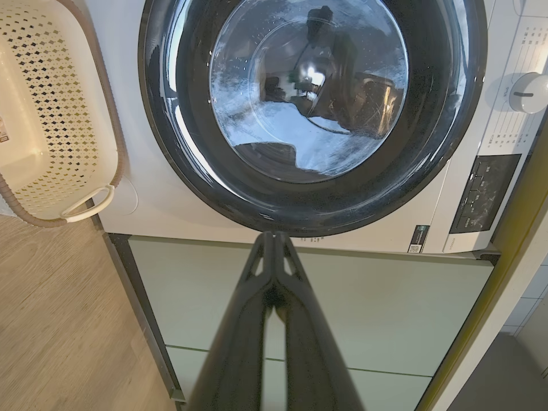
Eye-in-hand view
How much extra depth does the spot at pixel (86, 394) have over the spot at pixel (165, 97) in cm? 21.9
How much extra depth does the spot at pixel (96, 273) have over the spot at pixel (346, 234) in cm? 12.4
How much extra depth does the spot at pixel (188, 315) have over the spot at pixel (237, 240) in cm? 16.7
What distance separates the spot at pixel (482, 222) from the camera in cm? 49.3
